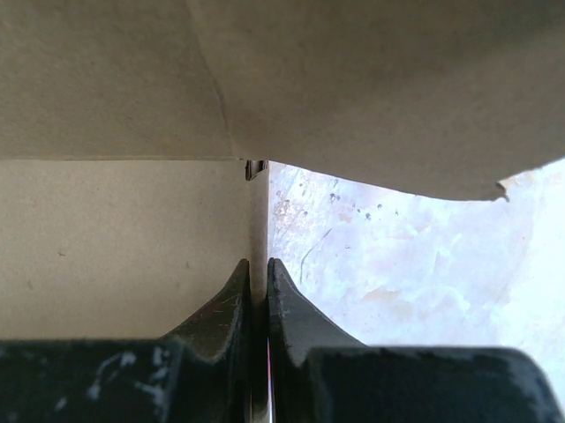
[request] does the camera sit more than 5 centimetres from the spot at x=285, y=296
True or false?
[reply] true
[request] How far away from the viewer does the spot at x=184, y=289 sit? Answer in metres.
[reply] 0.156
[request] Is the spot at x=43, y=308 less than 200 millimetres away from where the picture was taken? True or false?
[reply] true
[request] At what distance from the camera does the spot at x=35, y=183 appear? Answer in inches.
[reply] 5.7
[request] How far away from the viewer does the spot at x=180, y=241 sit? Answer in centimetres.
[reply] 15.1
